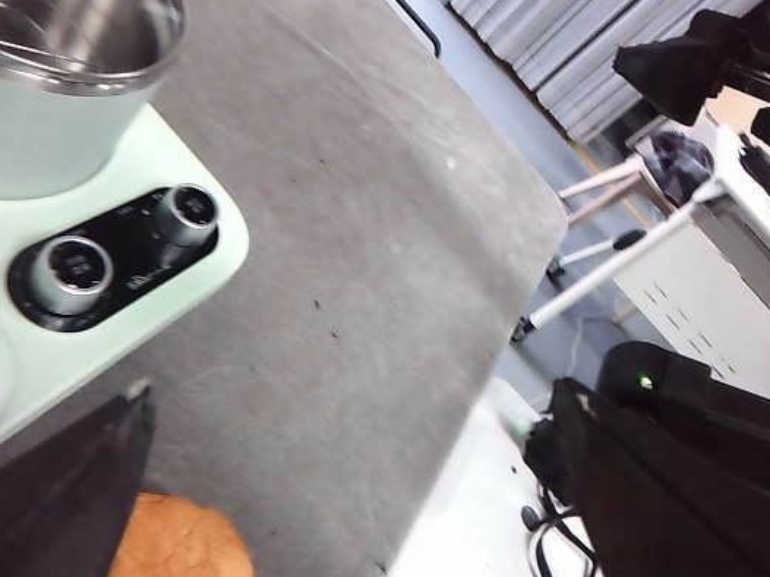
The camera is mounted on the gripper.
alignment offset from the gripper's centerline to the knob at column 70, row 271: left by 13 centimetres; down by 5 centimetres
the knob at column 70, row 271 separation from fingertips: 23 centimetres
